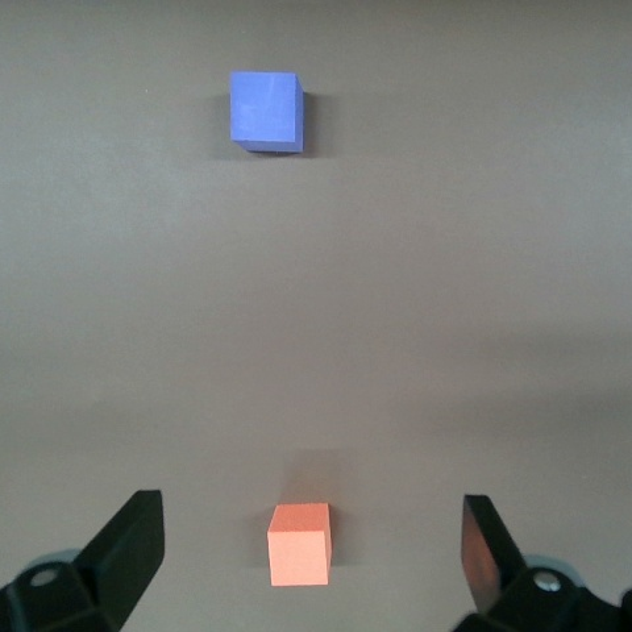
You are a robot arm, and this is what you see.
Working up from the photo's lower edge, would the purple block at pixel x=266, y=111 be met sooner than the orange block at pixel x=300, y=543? no
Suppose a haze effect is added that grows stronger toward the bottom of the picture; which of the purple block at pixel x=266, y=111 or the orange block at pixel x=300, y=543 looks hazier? the orange block
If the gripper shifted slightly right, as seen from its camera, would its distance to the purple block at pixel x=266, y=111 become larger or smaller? larger
